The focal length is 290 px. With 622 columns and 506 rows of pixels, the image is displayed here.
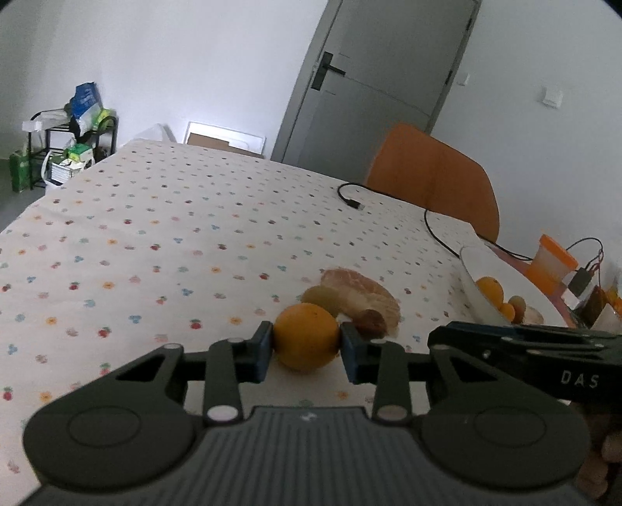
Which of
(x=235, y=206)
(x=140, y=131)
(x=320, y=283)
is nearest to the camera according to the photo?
(x=320, y=283)

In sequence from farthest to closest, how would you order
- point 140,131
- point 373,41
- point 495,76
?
point 140,131, point 373,41, point 495,76

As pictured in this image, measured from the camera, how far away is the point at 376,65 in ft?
4.285

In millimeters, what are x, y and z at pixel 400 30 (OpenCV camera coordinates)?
(508, -1292, 1183)

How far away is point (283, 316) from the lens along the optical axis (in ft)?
0.462

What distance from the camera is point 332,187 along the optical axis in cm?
45.5

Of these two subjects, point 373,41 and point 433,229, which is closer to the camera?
point 433,229

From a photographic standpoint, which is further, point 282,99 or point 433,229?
point 282,99

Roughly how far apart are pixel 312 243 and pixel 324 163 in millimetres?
1436

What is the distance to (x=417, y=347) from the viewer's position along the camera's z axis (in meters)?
0.204

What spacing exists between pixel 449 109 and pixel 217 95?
1317mm

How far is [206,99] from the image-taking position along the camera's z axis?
1.315 metres

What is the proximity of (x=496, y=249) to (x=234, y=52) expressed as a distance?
1.480 metres

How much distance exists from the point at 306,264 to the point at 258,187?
0.153 m

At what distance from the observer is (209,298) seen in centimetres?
17.8

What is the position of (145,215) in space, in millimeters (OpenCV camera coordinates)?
(-145, -40, 224)

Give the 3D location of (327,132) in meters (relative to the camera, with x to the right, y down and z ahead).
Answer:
(0.097, -0.717, 1.507)

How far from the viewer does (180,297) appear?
169mm

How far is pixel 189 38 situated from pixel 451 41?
4.925 ft

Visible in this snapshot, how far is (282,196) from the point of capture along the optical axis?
0.349 meters

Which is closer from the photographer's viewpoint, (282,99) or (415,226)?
(415,226)

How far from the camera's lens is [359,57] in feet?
4.174

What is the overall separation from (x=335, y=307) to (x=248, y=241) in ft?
0.330
